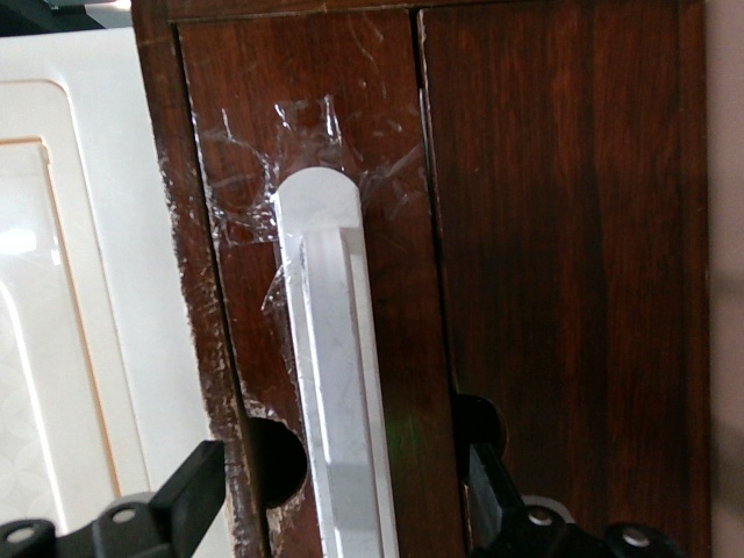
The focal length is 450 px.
Q: Tell me the up/down offset of the handle located at (330, 348) relative to the end effector's line of sight in the wrist image. Answer in a sentence.
A: Looking through the wrist camera, the vertical separation between the gripper's forward line and the handle located at (330, 348) is 3.8 cm up.
